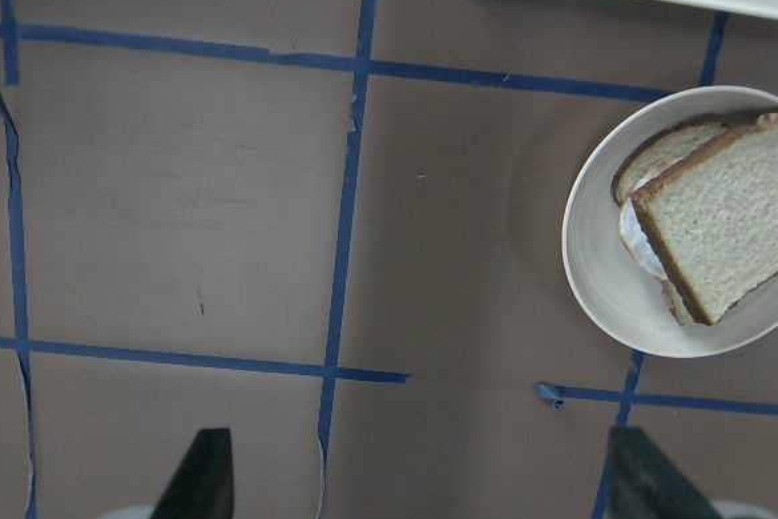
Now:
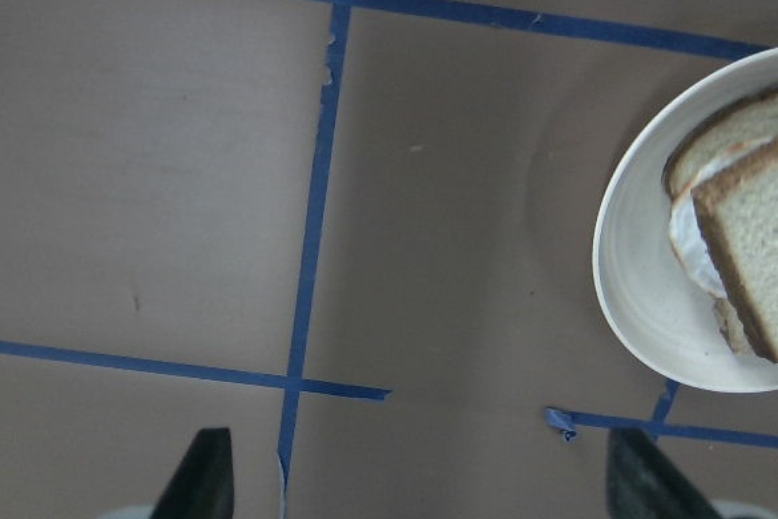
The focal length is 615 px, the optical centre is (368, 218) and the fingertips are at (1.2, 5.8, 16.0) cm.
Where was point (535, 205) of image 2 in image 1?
[515, 217]
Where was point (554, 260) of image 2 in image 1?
[534, 259]
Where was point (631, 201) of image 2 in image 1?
[589, 210]
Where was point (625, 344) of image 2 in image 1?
[597, 323]
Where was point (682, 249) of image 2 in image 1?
[631, 243]
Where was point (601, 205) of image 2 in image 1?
[565, 213]
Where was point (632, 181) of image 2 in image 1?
[588, 195]
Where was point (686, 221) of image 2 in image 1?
[631, 221]
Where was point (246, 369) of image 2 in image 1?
[291, 361]
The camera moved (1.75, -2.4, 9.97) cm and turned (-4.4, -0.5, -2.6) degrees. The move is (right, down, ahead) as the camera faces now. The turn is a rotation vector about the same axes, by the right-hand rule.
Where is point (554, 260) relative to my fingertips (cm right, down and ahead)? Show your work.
Same point in image 1: (534, 259)
Lens distortion: small
Without the rotation = (534, 259) rotated by (4.4, 0.5, 2.6) degrees = (538, 219)
Parallax in y = 219 - 260 = -41 px
Pixels from centre = 219 - 218 = 1 px
Depth = (focal length · move down - pixels from centre · move ahead) / parallax = (615 · (-2.4) - 1 · 9.97) / (-41) = (-1476 - 9.97) / (-41) = -1485.97 / (-41) = 36.2 cm
Right of the camera = (x - centre x) · depth / focal length = (554 - 368) · 36.2 / 615 = 10.9 cm
Down from the camera = (y - centre y) · depth / focal length = (260 - 218) · 36.2 / 615 = 2.5 cm
From the fingertips = (right, down, depth) - fingertips = (10.9, 2.5, 36.2) - (1.2, 5.8, 16.0) = (9.7, -3.3, 20.2) cm
If I closed now, would that point be between the fingertips? no
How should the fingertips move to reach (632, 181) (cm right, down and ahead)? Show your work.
Same point in image 1: (588, 195)
Lens distortion: small
Without the rotation = (588, 195) rotated by (4.4, 0.5, 2.6) degrees = (597, 158)
Parallax in x = 597 - 632 = -35 px
Pixels from centre = 597 - 368 = 229 px
Depth = (focal length · move right - pixels from centre · move ahead) / parallax = (615 · 1.75 - 229 · 9.97) / (-35) = (1076.25 - 2283.13) / (-35) = -1206.88 / (-35) = 34.5 cm
Right of the camera = (x - centre x) · depth / focal length = (632 - 368) · 34.5 / 615 = 14.8 cm
Down from the camera = (y - centre y) · depth / focal length = (181 - 218) · 34.5 / 615 = -2.1 cm
From the fingertips = (right, down, depth) - fingertips = (14.8, -2.1, 34.5) - (1.2, 5.8, 16.0) = (13.6, -7.9, 18.5) cm
If I closed now, would that point be between the fingertips? no
